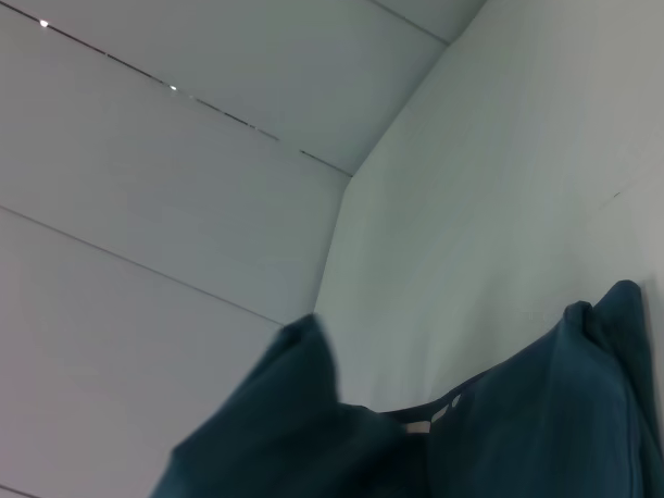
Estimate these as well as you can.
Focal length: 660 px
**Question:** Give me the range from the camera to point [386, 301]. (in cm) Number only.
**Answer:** 82.4

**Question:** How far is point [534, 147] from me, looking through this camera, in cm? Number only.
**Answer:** 61.8

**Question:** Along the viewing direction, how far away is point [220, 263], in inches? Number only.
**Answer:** 45.0

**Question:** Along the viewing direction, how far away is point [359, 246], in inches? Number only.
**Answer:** 41.8

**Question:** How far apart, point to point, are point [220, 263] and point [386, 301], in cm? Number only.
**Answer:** 41.4

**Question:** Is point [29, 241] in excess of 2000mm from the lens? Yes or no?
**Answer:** No

